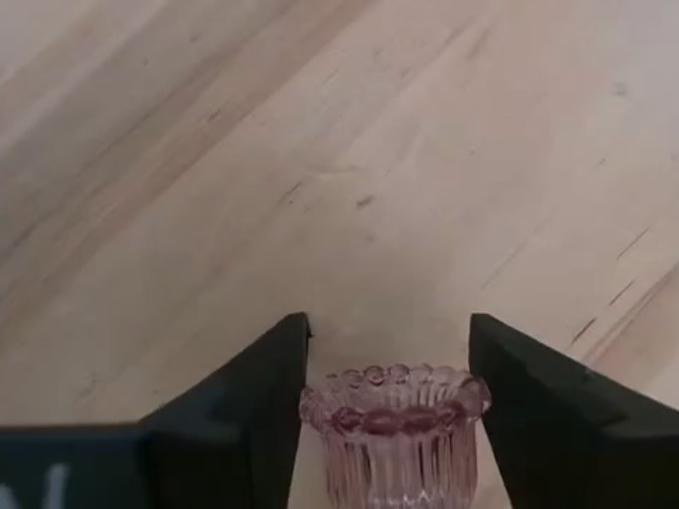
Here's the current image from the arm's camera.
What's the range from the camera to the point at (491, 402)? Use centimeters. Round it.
Its depth is about 9 centimeters.

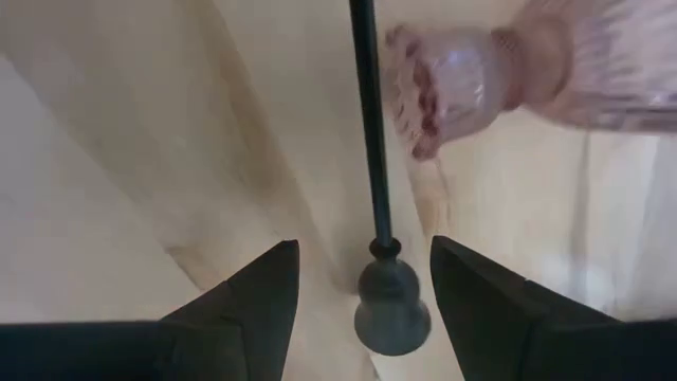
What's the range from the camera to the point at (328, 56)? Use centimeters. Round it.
Its depth is about 11 centimeters.

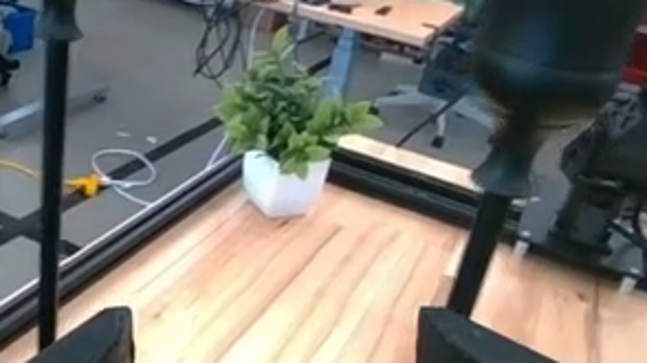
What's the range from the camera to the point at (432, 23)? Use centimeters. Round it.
Its depth is about 229 centimeters.

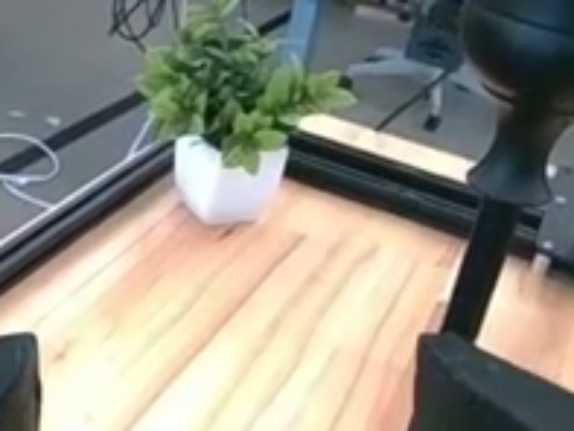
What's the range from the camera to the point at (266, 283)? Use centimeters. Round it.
Its depth is about 69 centimeters.

